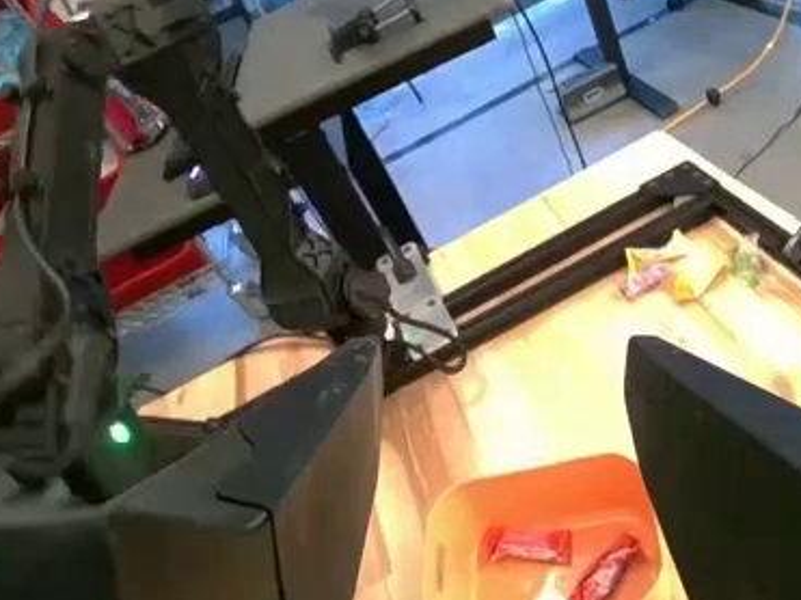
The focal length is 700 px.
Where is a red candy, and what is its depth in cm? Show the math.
Pixel: (508, 544)
Opposite edges: (482, 544), (570, 547)
Size in the image = sqrt((570 - 482)^2 + (547 - 544)^2) = 88 px
True size: about 6.4 cm
Distance from the camera = focal length * true size / size in the image = 700 * 6.4 / 88 = 50.9 cm
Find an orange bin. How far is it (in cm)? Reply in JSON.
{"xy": [579, 495], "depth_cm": 48.9}
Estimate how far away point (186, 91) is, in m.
0.508
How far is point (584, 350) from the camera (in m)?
0.625
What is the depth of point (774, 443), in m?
0.069
